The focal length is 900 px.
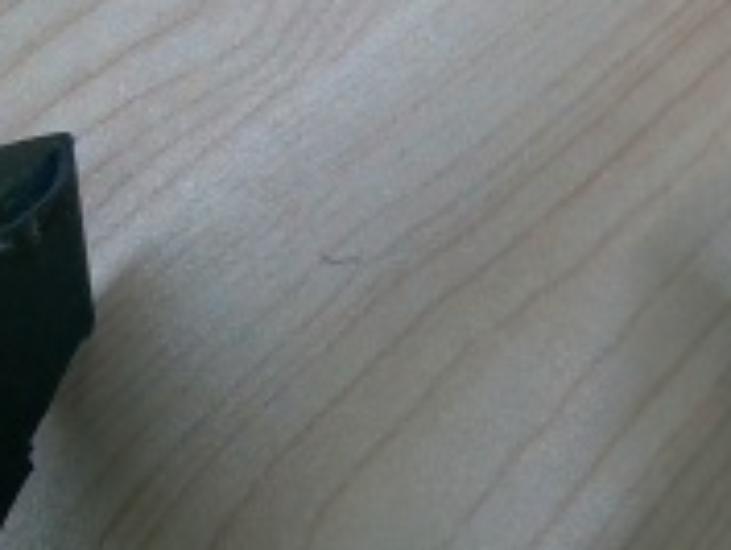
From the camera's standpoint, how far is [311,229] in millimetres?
107

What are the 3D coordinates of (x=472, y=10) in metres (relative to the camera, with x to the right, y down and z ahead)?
(0.014, -0.036, 0.119)

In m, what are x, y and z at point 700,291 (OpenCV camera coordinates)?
(0.039, 0.002, 0.105)

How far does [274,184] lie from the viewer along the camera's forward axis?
110mm

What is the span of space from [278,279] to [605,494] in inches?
1.69

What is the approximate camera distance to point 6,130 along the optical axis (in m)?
0.112

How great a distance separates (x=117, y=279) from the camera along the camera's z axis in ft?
0.345

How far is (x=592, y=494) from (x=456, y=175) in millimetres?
40

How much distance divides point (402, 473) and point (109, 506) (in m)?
0.031

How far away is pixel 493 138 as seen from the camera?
11.2 centimetres

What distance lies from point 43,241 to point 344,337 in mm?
36

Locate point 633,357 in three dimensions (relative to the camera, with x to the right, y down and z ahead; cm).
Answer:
(3.0, 0.9, 10.2)

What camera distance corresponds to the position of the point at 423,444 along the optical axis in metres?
0.099

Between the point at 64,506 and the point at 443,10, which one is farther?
the point at 443,10

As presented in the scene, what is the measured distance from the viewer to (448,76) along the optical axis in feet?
0.378

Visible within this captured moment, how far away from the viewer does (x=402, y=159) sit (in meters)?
0.111

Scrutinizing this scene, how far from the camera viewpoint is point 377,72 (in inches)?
4.54

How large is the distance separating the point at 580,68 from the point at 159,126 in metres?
0.055

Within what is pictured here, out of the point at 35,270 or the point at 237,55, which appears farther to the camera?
the point at 237,55

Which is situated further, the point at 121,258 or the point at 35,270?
the point at 121,258
